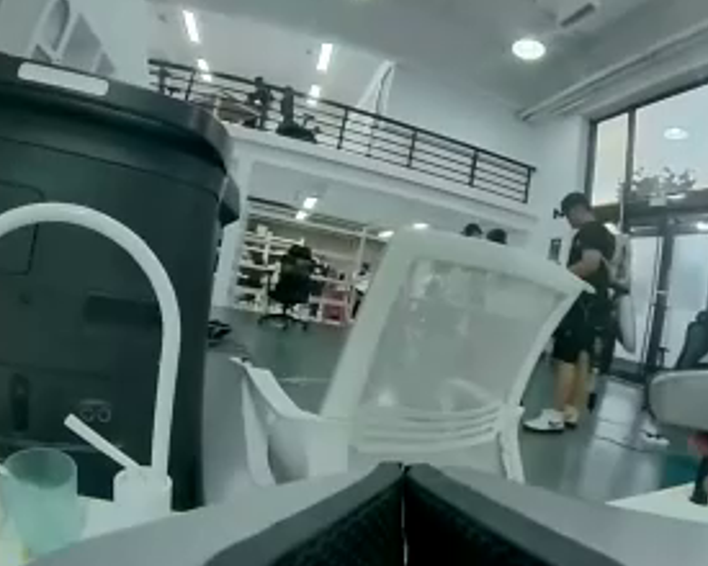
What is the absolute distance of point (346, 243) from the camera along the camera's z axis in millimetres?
6318

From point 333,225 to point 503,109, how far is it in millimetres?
3819

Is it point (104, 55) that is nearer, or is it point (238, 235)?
point (104, 55)

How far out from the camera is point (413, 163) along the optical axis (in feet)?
20.16

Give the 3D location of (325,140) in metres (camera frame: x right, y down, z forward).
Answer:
(-0.484, -2.311, 6.058)

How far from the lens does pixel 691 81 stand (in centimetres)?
392.8

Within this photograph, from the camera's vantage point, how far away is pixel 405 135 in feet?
19.95

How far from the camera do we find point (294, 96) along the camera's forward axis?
581.2 cm

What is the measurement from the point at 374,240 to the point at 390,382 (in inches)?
225.15

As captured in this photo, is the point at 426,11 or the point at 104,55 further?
the point at 426,11

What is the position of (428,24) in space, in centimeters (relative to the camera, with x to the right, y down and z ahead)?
(105.5, -393.6, 511.9)

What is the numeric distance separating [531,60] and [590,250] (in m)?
4.72

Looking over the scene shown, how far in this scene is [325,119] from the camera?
236.76 inches

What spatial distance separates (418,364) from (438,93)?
6617mm

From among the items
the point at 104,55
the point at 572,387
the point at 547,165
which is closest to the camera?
the point at 104,55

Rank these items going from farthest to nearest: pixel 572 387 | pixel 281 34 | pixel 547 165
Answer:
pixel 547 165
pixel 281 34
pixel 572 387

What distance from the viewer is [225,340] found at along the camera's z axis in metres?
3.84

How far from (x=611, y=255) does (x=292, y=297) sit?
13.914 ft

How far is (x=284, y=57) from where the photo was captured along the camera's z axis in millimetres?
5772

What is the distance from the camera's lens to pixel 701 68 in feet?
11.83

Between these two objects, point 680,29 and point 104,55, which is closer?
point 104,55

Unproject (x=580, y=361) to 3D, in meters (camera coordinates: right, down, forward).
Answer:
(1.667, 0.597, 2.552)

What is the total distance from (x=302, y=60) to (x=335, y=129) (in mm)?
1306
